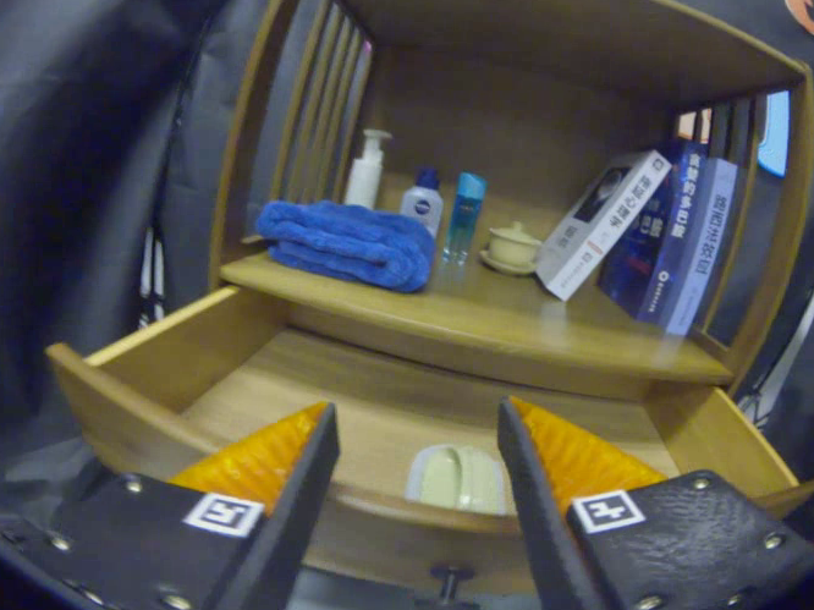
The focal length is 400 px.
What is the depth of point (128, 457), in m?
0.168
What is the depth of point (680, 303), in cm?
42.2
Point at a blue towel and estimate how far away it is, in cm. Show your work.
Location: (357, 245)
Edge pixels: (258, 222), (430, 259)
Size in the image = sqrt((430 - 258)^2 + (259 - 222)^2) = 176 px
Real size: about 17.6 cm
Distance from the camera = focal length * real size / size in the image = 400 * 17.6 / 176 = 40.0 cm
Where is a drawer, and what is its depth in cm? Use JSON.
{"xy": [210, 373], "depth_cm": 31.9}
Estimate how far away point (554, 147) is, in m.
0.619
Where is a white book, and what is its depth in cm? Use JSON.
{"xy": [606, 208], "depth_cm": 47.8}
